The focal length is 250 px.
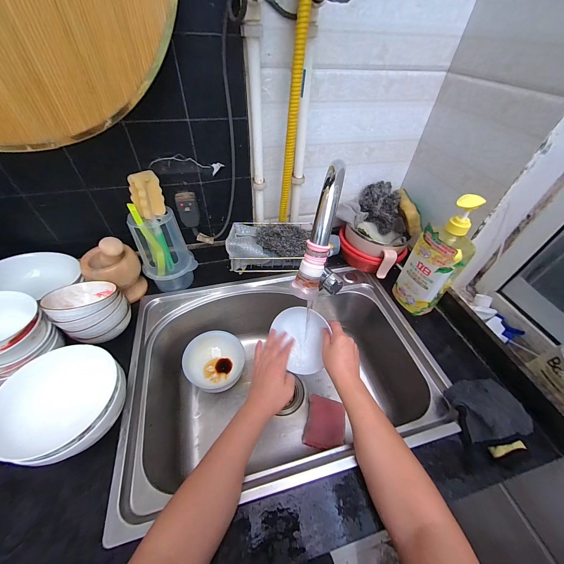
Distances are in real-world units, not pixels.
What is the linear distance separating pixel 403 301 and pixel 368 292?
0.081m

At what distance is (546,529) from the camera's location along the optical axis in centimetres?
46.3

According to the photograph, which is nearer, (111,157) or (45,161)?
(45,161)

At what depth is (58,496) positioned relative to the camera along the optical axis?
1.138 ft

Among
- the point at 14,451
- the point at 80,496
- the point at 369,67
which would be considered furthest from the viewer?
the point at 369,67

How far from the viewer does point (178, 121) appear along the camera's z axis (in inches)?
17.80

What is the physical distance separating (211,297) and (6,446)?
38.5 cm

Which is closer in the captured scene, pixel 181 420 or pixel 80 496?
pixel 80 496

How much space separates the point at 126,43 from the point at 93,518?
0.613 m

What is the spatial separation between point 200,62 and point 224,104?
6.5cm

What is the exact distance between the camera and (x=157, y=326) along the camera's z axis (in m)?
0.535

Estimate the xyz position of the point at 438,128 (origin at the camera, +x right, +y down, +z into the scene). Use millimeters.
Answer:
(342, -335, 546)

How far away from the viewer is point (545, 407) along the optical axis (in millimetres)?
415

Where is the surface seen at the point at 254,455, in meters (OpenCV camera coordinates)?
(-0.059, 0.371, 0.530)

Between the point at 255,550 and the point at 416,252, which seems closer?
the point at 255,550

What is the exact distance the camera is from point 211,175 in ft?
1.739

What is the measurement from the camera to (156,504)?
0.352 metres

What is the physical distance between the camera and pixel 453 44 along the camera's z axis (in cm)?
47.3

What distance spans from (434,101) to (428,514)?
28.59 inches

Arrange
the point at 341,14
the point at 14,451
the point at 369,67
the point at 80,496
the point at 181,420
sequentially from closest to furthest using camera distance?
the point at 14,451 → the point at 80,496 → the point at 341,14 → the point at 369,67 → the point at 181,420

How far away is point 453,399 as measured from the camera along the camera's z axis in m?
0.428

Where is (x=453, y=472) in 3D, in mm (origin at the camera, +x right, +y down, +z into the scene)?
(264, 292, 382)

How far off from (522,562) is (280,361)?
2.192 feet
